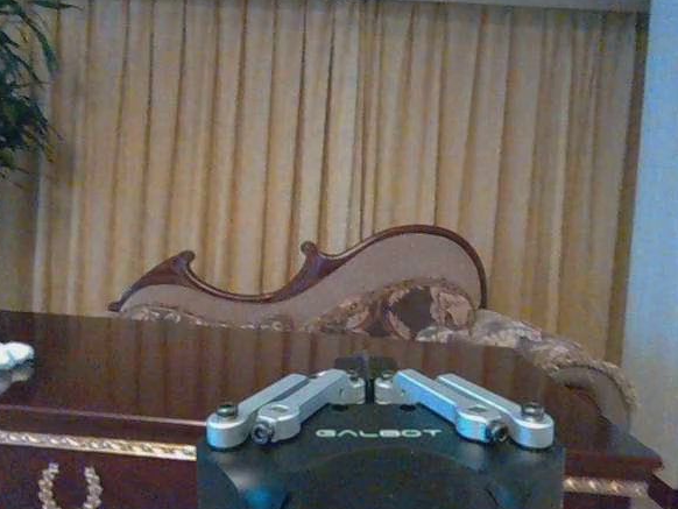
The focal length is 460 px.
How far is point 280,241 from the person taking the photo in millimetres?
2595

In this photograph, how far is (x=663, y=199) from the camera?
1.94 metres

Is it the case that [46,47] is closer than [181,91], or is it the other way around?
[46,47]

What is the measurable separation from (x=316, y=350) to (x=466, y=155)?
2.11 meters

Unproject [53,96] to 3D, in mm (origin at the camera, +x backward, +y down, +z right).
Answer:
(-2609, -909, -1638)

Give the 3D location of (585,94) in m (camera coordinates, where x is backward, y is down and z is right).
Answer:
(-2.546, -0.897, 1.383)

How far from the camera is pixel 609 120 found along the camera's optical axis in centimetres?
254.3

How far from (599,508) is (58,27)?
323.8cm

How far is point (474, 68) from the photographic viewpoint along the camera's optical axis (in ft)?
8.39

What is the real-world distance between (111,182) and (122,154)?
0.574ft

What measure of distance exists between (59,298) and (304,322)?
5.363 feet

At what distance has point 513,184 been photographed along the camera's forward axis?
2.56 m

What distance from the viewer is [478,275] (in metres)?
2.02

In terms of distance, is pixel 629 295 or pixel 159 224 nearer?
pixel 629 295

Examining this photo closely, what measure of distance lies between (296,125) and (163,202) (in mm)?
880

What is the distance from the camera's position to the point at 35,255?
262.6 centimetres

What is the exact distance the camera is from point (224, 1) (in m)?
2.57

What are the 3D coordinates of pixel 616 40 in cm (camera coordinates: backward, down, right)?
(-253.3, -119.9, 155.3)

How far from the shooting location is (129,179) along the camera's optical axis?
2626mm

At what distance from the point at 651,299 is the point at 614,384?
1061 millimetres

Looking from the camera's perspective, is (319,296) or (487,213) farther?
(487,213)
